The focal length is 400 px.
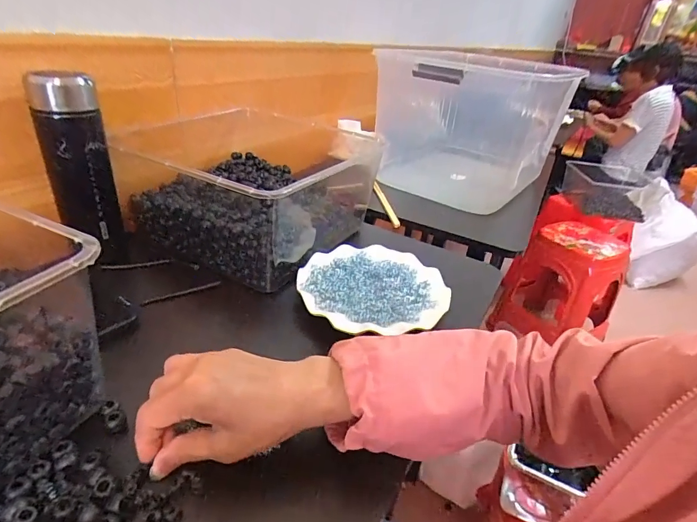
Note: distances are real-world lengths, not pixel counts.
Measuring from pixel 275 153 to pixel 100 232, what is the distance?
0.558m

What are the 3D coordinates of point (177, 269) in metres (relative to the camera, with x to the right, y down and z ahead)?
(-0.227, 0.011, 0.536)

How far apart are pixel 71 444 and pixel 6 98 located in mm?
377

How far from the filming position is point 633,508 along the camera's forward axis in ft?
0.738

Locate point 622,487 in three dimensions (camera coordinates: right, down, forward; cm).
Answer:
(15.6, 12.9, 22.9)

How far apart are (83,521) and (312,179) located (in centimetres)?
34.2

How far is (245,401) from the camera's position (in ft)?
0.914

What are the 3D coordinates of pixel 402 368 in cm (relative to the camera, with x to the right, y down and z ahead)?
(4.1, 8.2, 30.8)

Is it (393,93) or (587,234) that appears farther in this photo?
(587,234)

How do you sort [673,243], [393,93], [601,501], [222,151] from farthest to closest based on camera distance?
[673,243]
[393,93]
[222,151]
[601,501]

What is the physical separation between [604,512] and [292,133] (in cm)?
83.7

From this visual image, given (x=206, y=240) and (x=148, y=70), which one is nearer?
(x=206, y=240)

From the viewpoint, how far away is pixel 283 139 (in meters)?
0.920

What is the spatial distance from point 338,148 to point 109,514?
34.28 inches

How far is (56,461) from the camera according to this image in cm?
29.1

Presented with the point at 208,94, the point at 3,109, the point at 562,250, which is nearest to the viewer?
the point at 3,109

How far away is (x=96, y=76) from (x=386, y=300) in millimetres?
470

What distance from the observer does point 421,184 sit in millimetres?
1030

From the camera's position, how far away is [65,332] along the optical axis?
1.007 ft

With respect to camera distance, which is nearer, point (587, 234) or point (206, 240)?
point (206, 240)

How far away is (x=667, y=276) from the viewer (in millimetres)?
2107

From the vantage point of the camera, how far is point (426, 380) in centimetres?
30.9

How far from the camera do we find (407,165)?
1.003 m
